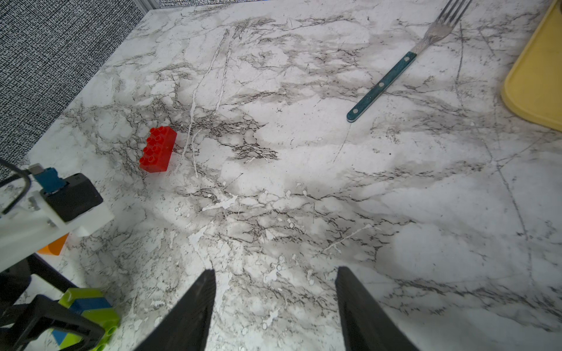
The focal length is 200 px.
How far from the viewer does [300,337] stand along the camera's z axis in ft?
0.557

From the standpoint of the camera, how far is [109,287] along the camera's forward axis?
9.44 inches

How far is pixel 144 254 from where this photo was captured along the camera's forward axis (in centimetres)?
24.6

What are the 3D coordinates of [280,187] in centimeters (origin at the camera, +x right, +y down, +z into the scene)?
(0.8, 1.9, 23.3)

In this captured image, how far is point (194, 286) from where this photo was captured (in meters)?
0.080

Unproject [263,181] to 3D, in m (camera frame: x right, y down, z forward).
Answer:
(-0.013, 0.013, 0.243)

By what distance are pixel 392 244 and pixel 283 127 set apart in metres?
0.176

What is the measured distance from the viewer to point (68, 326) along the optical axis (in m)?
0.157

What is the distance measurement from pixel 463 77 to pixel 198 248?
0.359 m

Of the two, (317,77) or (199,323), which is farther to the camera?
(317,77)

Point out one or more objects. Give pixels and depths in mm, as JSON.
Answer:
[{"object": "red brick", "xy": [158, 149], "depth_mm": 288}]

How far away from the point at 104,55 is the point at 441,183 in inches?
29.61

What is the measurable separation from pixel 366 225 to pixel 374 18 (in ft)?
0.995

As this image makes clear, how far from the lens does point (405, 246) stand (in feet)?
0.579

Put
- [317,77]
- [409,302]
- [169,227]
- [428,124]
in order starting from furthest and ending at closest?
[317,77] → [169,227] → [428,124] → [409,302]

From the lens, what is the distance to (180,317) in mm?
66

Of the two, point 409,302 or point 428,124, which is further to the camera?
point 428,124

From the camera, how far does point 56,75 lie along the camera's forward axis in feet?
1.507
